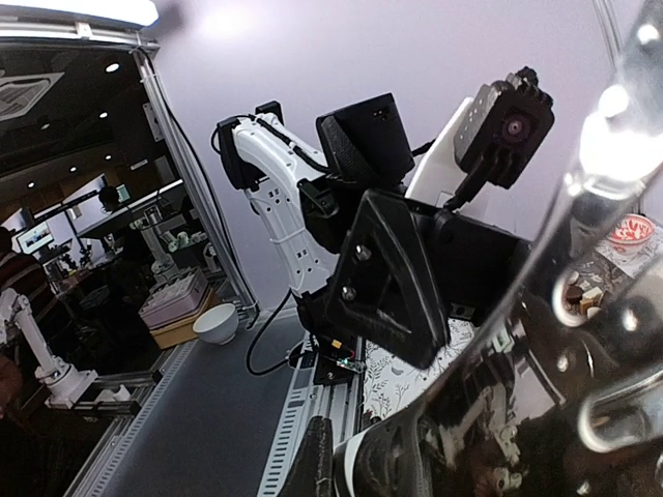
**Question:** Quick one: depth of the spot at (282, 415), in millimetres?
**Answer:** About 533 mm from the camera.

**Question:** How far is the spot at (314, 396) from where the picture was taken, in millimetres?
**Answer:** Somewhere near 548 mm.

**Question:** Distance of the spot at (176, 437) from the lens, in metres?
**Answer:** Estimated at 0.548 m.

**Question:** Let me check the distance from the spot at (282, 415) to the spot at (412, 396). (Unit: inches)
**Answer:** Somewhere around 8.5 in.

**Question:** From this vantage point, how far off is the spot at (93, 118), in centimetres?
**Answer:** Close to 322.5 cm.

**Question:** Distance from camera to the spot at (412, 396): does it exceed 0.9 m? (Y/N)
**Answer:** N

